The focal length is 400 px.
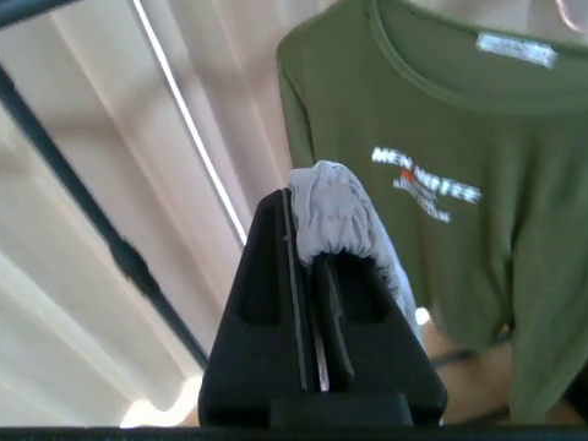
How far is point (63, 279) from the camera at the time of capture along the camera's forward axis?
724mm

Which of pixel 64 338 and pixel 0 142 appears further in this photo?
pixel 64 338

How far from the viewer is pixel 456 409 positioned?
1.021 meters

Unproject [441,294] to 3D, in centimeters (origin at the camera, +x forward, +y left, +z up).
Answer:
(61.0, -21.9, -11.1)

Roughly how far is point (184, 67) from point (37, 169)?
1.004 feet

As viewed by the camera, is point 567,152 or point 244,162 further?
point 244,162

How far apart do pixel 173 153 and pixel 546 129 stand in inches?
19.69

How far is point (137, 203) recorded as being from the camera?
0.700 metres

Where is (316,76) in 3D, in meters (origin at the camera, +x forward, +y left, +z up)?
(0.479, -0.026, 0.172)

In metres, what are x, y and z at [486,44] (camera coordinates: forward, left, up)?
(0.351, -0.164, 0.150)

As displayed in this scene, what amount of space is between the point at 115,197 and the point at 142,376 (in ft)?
1.806

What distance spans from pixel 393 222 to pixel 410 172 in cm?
11.0

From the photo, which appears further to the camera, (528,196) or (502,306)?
(502,306)

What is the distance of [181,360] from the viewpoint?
1.069m

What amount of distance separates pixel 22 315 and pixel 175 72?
0.605m

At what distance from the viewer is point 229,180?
0.678 m

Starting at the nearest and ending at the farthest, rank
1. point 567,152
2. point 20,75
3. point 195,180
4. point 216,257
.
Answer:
point 567,152
point 20,75
point 195,180
point 216,257

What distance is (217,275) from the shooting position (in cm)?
86.9

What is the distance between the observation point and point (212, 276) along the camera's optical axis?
878 mm

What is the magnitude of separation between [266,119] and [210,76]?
5.86 inches

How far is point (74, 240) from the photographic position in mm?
715

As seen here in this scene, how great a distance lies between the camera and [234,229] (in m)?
0.762

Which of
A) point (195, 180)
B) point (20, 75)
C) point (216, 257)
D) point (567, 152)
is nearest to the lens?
point (567, 152)
